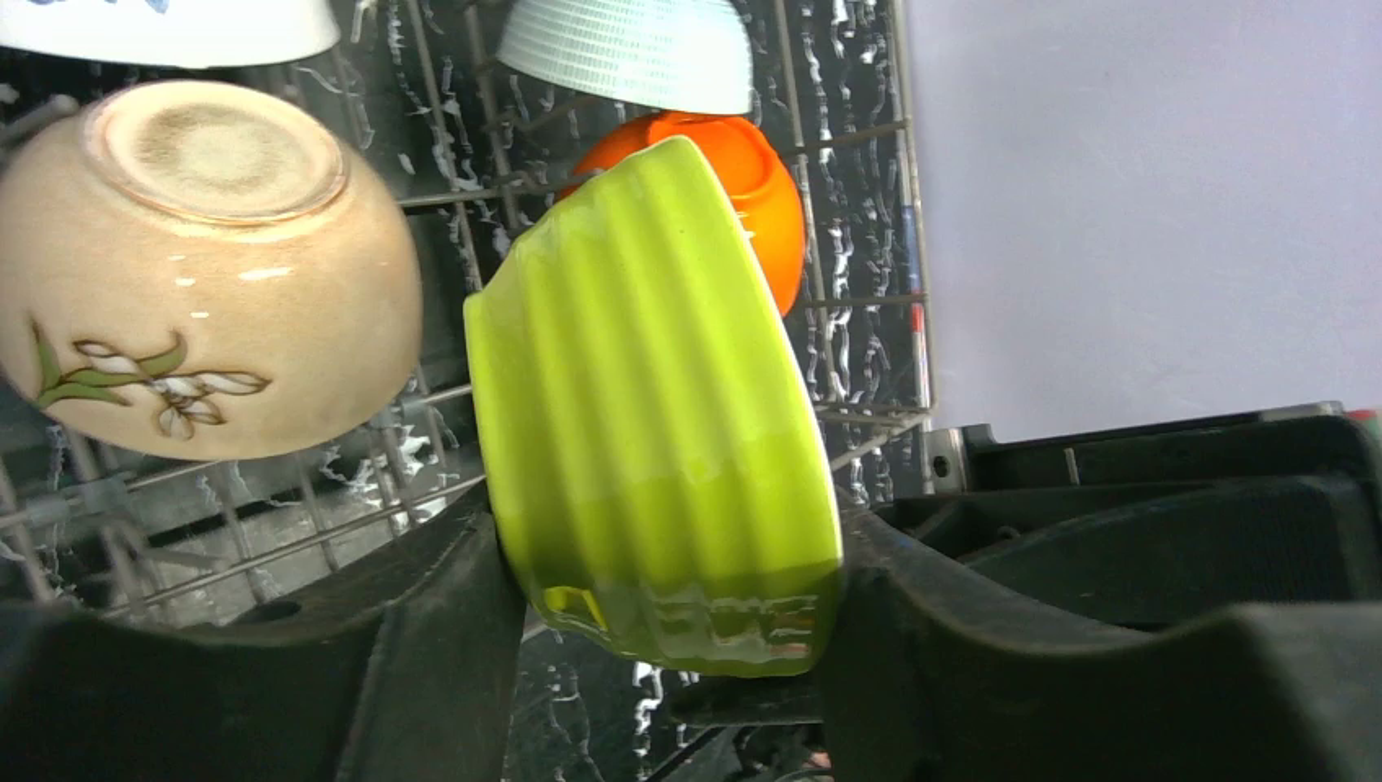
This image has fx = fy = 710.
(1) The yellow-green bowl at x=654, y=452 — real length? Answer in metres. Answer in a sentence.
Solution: Lengthwise, the yellow-green bowl at x=654, y=452 comes in at around 0.08 m.
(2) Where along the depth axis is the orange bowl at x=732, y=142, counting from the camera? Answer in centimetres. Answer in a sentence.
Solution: Relative to the camera, the orange bowl at x=732, y=142 sits at a depth of 29 cm.
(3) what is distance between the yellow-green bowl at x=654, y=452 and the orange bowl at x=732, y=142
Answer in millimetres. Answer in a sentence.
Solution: Taking depth into account, the yellow-green bowl at x=654, y=452 and the orange bowl at x=732, y=142 are 218 mm apart.
